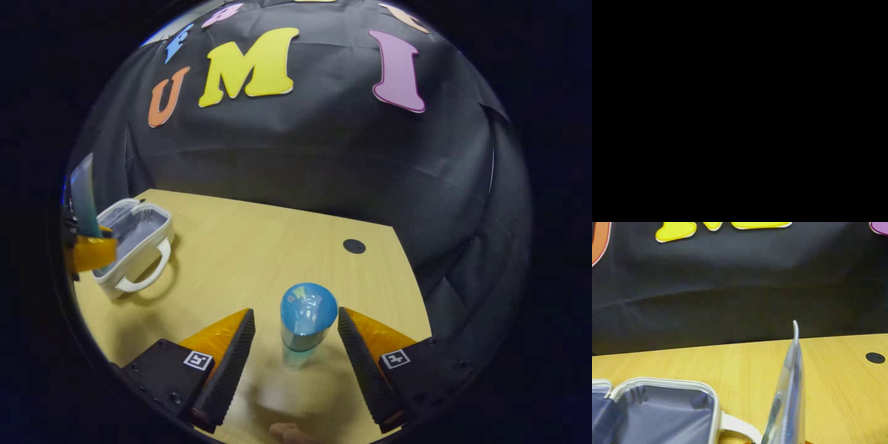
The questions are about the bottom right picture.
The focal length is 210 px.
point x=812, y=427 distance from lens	28.0 cm
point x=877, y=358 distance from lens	44.3 cm
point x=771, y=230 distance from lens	44.4 cm
